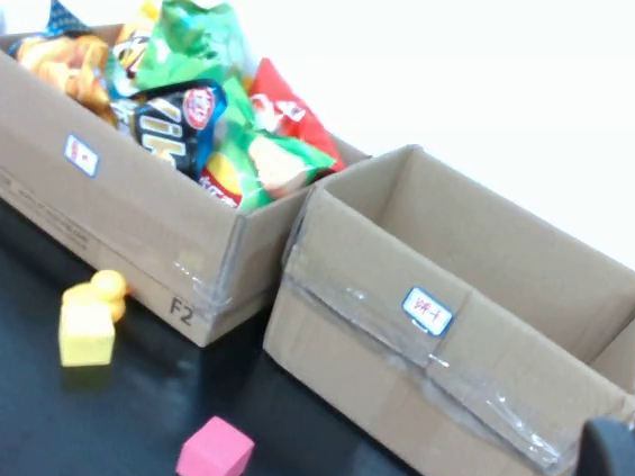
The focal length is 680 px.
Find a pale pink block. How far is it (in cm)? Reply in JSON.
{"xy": [216, 455], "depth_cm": 47.0}
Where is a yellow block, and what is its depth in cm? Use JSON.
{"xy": [85, 323], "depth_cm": 52.0}
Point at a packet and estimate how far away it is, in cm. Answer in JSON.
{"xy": [171, 118], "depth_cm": 57.7}
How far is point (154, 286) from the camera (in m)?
0.580
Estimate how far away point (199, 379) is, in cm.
55.8
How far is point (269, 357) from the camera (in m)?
0.604
